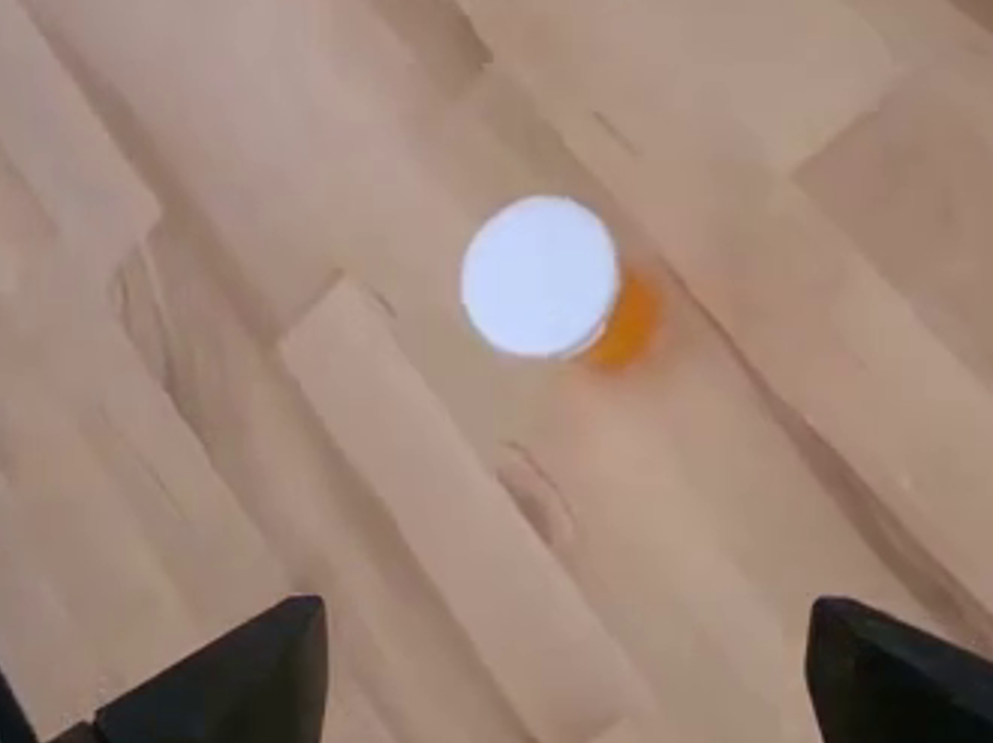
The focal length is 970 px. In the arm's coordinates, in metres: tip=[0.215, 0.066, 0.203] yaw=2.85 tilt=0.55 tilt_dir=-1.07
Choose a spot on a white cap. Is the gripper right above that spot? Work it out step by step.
White cap: pixel (543, 266)
Spot straight below the gripper: (798, 539)
Gap right in the image ≈ -0.061 m
Gap up in the image ≈ 0.077 m
Image right, in the arm's axes = (cos(yaw), sin(yaw)) = (cos(2.85), sin(2.85)) = (-0.958, 0.287)
Image up, in the arm's axes = (-sin(yaw), cos(yaw)) = (-0.287, -0.958)
Move = gap right × image right + gap up × image up = -0.061 × (-0.958, 0.287) + 0.077 × (-0.287, -0.958) = (0.036, -0.091) m
Goal = tip + move = (0.215, 0.066) + (0.036, -0.091) = (0.251, -0.025) m
Distance to move = √(0.036² + (-0.091)²) = 0.098 m
Lined up (within 0.02 m)? 0.098 ≥ 0.02, so no
